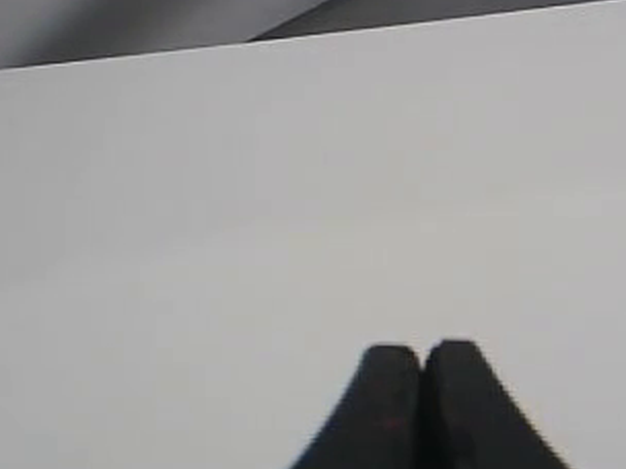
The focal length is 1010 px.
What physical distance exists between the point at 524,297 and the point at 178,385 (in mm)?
145

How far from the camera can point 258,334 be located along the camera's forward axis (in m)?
0.428

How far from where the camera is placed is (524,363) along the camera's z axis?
389 mm

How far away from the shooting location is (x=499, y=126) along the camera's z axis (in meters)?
0.547

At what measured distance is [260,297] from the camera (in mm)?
450

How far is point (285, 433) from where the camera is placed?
14.91 inches

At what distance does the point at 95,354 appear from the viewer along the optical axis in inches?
17.11

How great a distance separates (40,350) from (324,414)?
13.3 cm

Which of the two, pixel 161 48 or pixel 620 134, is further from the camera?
pixel 161 48

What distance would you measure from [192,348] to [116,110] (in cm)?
24.8

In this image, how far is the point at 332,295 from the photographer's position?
0.443 meters

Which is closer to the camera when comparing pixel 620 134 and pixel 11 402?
pixel 11 402

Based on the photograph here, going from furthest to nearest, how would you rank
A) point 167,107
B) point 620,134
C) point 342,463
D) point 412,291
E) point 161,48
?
point 161,48 → point 167,107 → point 620,134 → point 412,291 → point 342,463

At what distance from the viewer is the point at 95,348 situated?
43.7cm

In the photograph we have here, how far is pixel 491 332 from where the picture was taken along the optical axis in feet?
1.333

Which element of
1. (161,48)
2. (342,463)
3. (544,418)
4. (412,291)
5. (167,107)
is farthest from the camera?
(161,48)

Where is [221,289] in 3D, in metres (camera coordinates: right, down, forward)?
(-0.040, 0.024, 0.460)

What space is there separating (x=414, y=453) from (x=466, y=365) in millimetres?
11

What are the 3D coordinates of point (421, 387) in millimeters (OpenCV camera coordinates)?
(11, 16, 105)

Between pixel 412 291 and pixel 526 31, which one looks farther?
pixel 526 31

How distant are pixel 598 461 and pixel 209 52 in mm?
433

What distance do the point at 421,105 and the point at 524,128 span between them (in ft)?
0.223

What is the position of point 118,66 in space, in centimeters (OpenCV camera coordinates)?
(-12.9, -11.2, 68.9)
